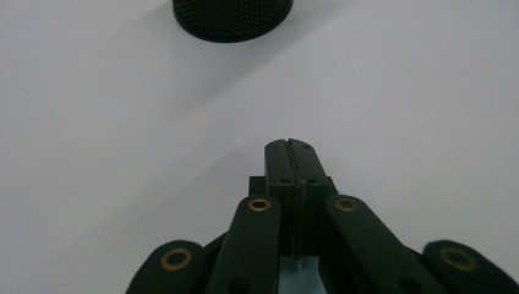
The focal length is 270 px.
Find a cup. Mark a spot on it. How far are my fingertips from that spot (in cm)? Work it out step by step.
Where the fingertips would meet: at (282, 164), depth ~ 11.4 cm
Cup: at (234, 18), depth ~ 15.6 cm
Forward = object depth - fingertip depth = 15.6 - 11.4 = 4.2 cm
Right of the fingertips ~ -2.5 cm
Down from the fingertips ~ -8.3 cm
Distance = sqrt(forward**2 + right**2 + down**2) = sqrt(4.2**2 + (-2.5)**2 + (-8.3)**2) = 9.6 cm
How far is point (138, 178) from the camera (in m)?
0.13
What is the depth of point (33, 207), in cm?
12.5
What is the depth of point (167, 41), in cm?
17.1
